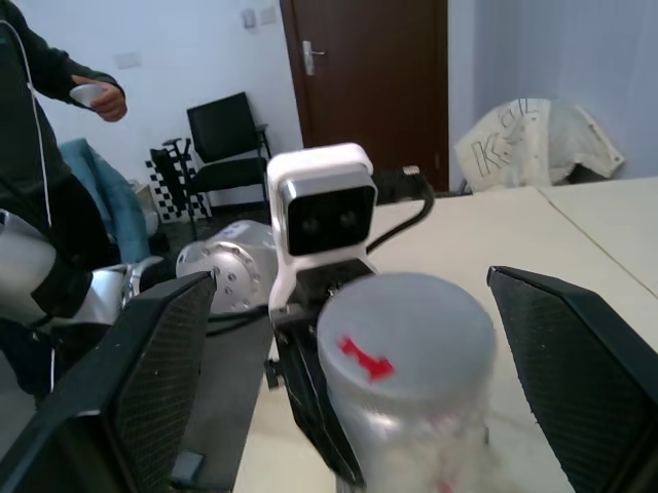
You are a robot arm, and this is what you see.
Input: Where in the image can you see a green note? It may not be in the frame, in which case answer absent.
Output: absent
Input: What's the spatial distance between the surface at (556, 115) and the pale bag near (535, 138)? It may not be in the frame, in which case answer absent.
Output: 8.3 centimetres.
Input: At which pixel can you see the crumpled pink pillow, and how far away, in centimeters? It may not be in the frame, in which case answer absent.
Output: absent
